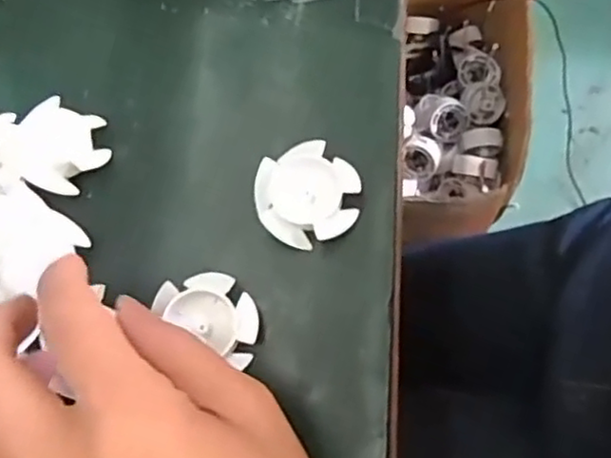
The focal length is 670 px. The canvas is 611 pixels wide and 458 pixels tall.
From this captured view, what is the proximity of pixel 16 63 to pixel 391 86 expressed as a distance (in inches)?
6.62

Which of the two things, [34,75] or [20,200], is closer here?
[20,200]

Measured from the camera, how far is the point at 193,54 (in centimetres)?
28.9

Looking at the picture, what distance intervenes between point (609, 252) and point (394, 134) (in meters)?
0.23

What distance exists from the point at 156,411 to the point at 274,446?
39 mm

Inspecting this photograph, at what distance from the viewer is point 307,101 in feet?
0.92

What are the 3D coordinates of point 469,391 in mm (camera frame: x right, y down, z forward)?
(120, 119, 499)

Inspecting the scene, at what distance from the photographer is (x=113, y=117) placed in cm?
28.6

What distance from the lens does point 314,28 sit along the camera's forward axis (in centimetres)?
28.7

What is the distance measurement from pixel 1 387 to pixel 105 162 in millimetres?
114

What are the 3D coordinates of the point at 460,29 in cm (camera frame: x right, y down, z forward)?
(22.6, -29.3, 97.3)

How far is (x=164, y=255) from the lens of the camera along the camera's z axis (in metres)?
0.27

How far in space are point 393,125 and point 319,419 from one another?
4.79 inches

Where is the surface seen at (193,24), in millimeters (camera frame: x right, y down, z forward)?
(-50, -91, 292)

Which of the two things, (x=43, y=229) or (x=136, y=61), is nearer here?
(x=43, y=229)

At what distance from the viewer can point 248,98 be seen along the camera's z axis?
28.3 centimetres

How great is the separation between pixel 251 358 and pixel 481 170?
24.42 inches

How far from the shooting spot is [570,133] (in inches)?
40.91

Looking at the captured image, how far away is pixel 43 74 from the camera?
0.29 meters

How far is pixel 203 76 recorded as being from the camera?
11.30 inches
